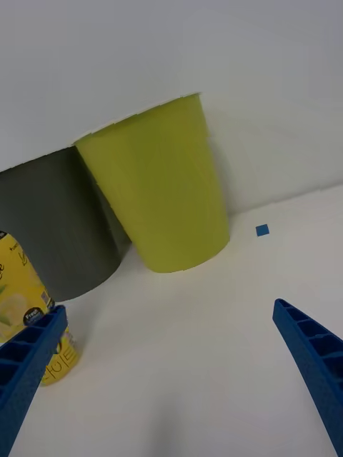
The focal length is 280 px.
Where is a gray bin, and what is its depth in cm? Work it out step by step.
Pixel: (60, 222)
Opposite edges: (23, 163), (95, 286)
Size in the image = sqrt((95 - 23)^2 + (286 - 163)^2) = 143 px
Physical size: about 22.4 cm
Depth = focal length * physical size / size in the image = 280 * 22.4 / 143 = 43.9 cm
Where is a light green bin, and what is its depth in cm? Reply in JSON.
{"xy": [161, 196], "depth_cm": 37.8}
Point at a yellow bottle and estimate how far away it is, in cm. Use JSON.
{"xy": [24, 300], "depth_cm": 27.6}
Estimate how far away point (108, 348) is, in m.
0.322
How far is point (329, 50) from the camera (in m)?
0.429
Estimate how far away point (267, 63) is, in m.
0.447
